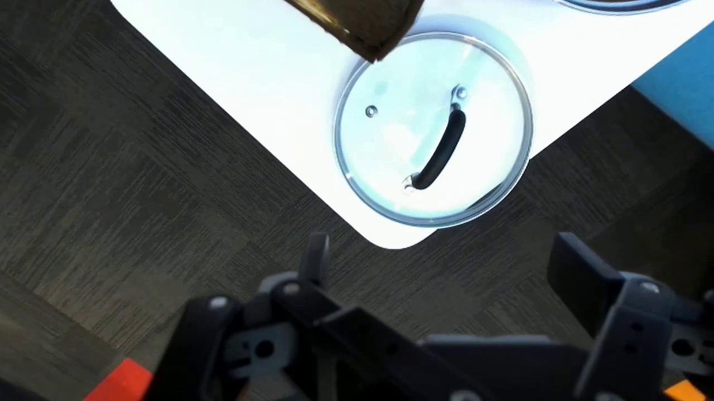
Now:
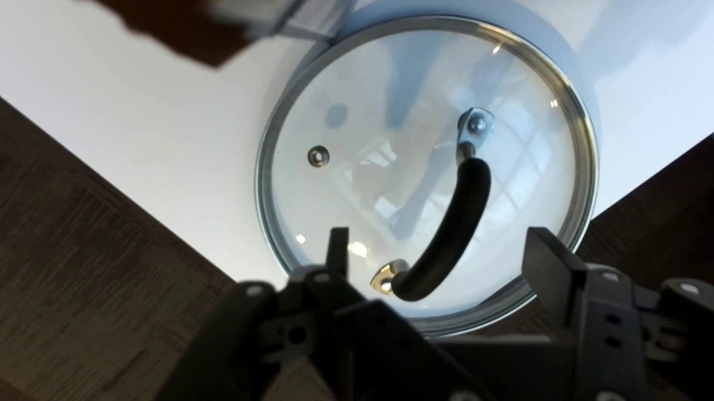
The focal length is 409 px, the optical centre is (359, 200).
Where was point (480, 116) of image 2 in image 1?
[463, 88]
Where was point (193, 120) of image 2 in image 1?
[298, 90]
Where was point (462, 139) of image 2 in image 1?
[453, 101]
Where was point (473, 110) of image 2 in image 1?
[459, 85]
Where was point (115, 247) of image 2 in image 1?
[171, 207]
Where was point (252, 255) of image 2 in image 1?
[327, 173]
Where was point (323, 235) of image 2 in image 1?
[370, 161]
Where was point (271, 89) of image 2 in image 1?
[344, 72]
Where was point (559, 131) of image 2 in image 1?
[511, 95]
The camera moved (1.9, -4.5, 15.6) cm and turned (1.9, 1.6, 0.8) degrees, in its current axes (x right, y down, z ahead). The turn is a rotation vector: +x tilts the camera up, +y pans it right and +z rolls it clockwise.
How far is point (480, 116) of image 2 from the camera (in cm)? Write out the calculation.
Same point in image 1: (463, 88)
Lens distortion: small
With the camera's turn undone = (463, 88) rotated by (-1.9, -1.6, -0.8) degrees = (449, 102)
Shift in x = 449 - 480 = -31 px
Pixels from centre = 449 - 359 = 90 px
Depth = (focal length · move right - pixels from centre · move ahead) / shift = (409 · 1.9 - 90 · 15.6) / (-31) = (777.1 - 1404) / (-31) = -626.9 / (-31) = 20.2 cm
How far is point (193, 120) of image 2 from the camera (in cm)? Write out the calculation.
Same point in image 1: (298, 90)
Lens distortion: small
With the camera's turn undone = (298, 90) rotated by (-1.9, -1.6, -0.8) degrees = (285, 105)
Shift in x = 285 - 193 = 92 px
Pixels from centre = 285 - 359 = -74 px
Depth = (focal length · move right - pixels from centre · move ahead) / shift = (409 · 1.9 - (-74) · 15.6) / 92 = (777.1 - (-1154.4)) / 92 = 1931.5 / 92 = 21.0 cm
